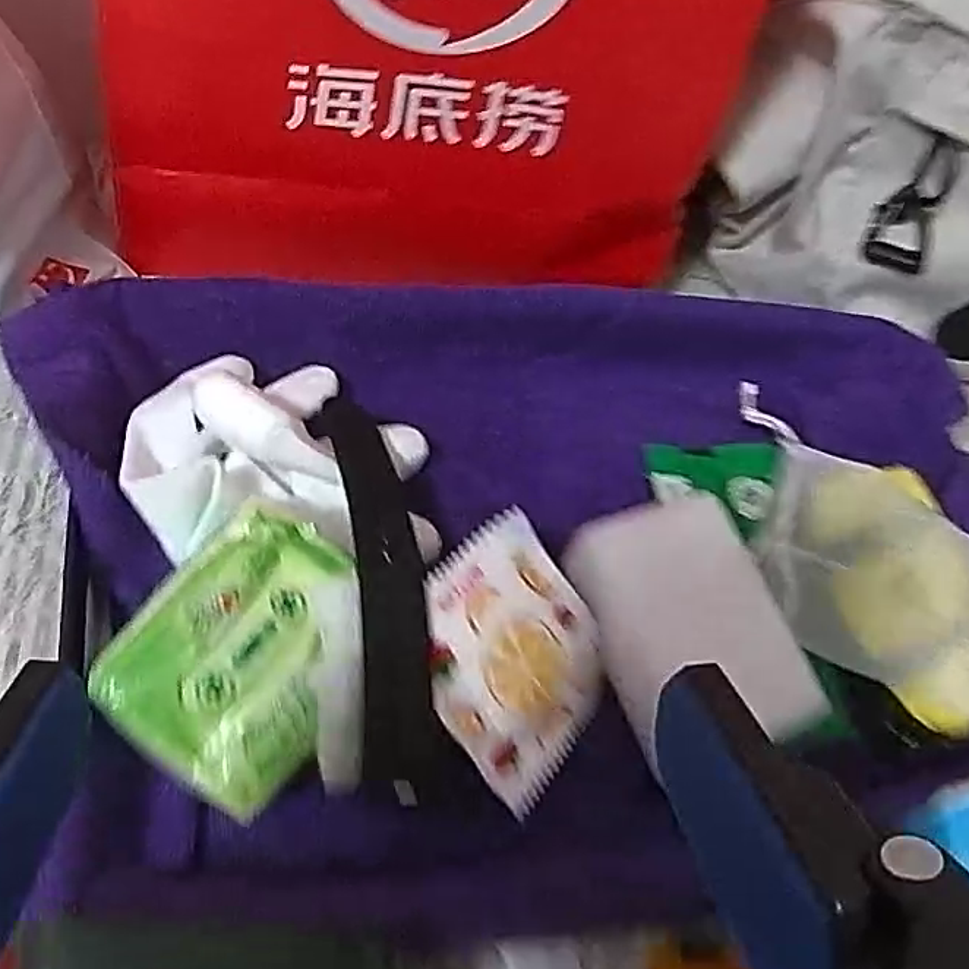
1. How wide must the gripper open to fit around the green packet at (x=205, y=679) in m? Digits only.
0.071
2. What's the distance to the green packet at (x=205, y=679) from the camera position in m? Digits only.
0.210
